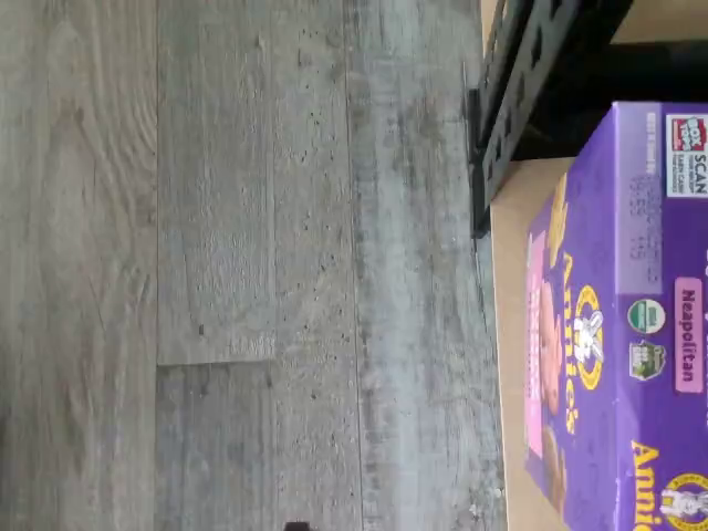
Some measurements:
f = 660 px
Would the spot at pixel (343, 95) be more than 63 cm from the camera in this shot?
nope

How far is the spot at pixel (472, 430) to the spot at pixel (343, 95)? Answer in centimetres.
25.5 cm

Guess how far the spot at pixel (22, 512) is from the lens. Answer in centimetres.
Around 46.5 cm.

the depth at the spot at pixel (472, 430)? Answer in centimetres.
Its depth is about 45.0 cm.

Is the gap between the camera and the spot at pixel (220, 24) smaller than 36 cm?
nope

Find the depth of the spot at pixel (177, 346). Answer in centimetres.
It's 47.1 cm away.

